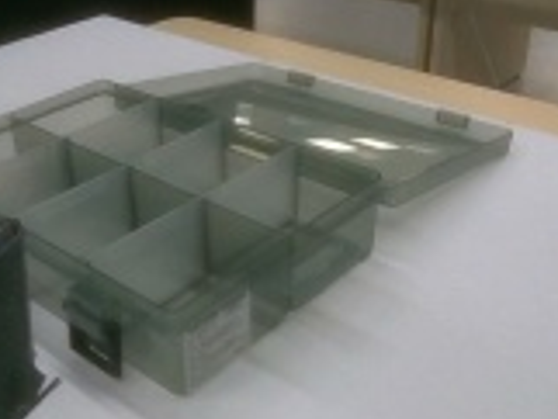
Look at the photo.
Query: i need the depth for the surface at (448, 25)
Result: 1791 mm
Query: i need the depth for the surface at (133, 178)
Result: 339 mm
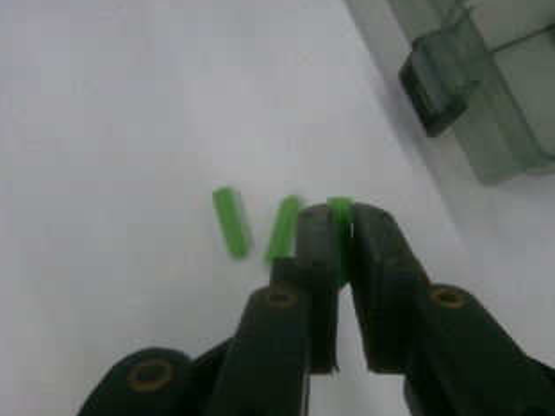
Query: i need the depth for the surface at (4, 243)
Result: 149 mm
Query: i need the depth for the surface at (411, 58)
Result: 121 mm
